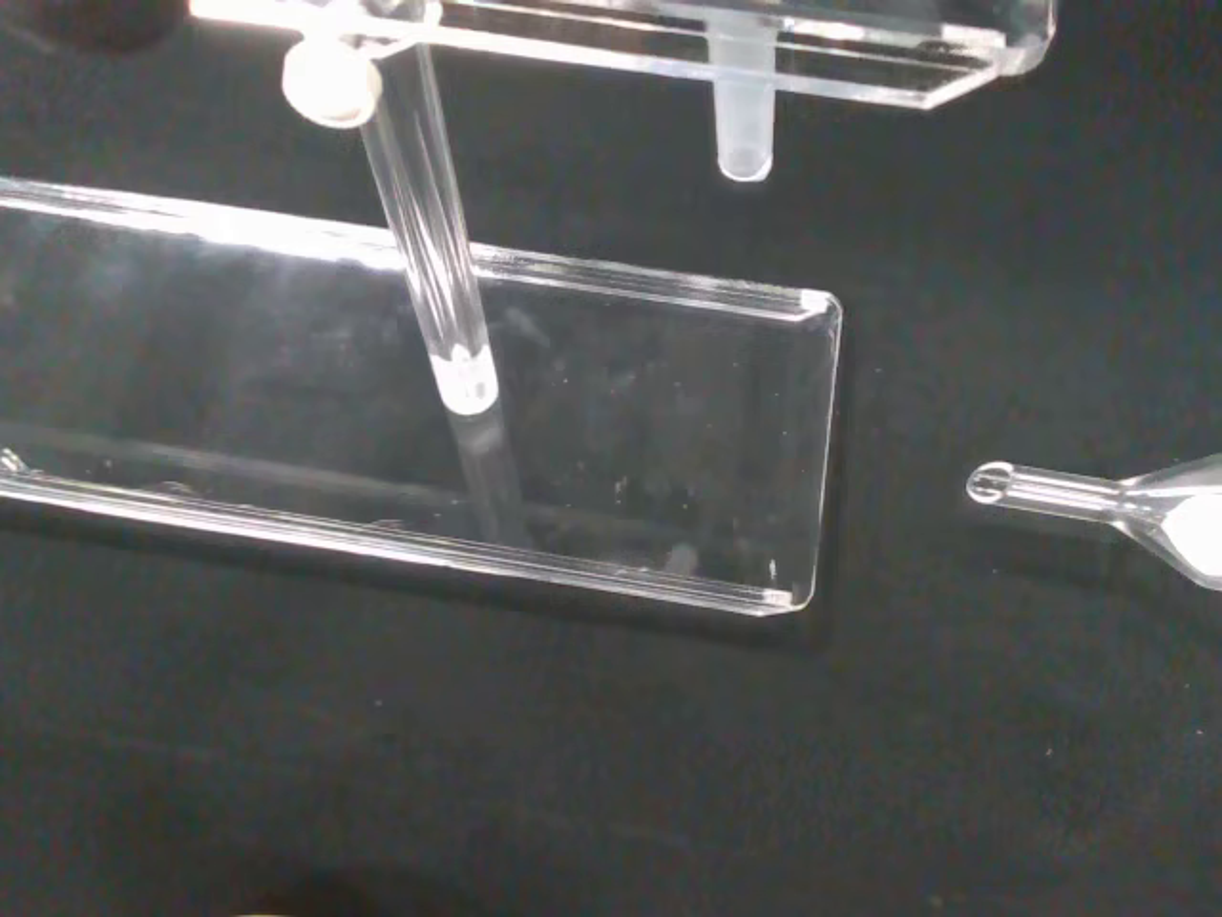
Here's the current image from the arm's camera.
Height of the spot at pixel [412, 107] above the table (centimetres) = 12
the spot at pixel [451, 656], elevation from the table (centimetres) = 0
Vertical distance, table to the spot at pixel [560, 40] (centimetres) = 18
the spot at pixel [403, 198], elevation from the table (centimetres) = 10
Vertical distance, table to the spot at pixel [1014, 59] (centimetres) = 19
